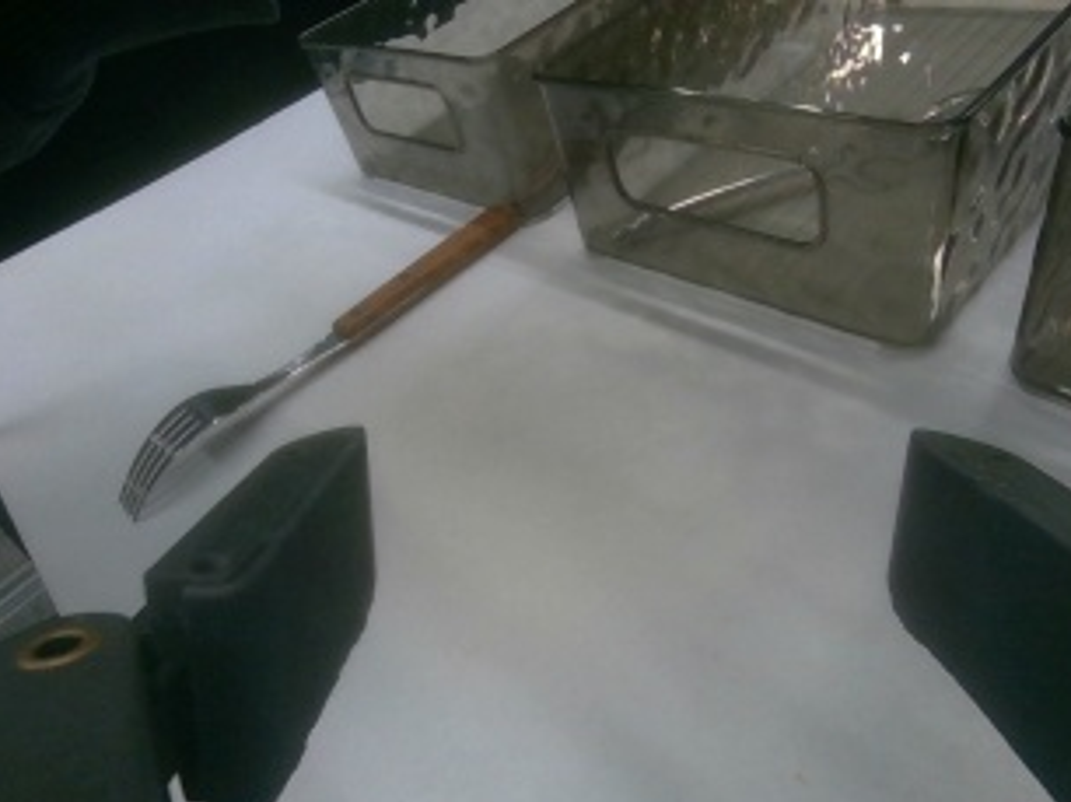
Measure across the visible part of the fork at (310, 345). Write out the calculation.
Physical size ≈ 19.4 cm
Edges: (119, 492), (492, 206)
Size in the image = √((492 − 119)² + (492 − 206)²) = 470 px
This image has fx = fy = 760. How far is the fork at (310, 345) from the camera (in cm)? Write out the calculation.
Depth = focal length × physical size ÷ size in the image = 760 × 19.4 ÷ 470 = 31.4 cm
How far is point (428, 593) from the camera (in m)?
0.221
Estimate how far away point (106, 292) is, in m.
0.407
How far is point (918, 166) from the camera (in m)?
0.198
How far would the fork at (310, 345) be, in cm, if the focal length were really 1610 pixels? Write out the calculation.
Depth = focal length × physical size ÷ size in the image = 1610 × 19.4 ÷ 470 = 66.5 cm
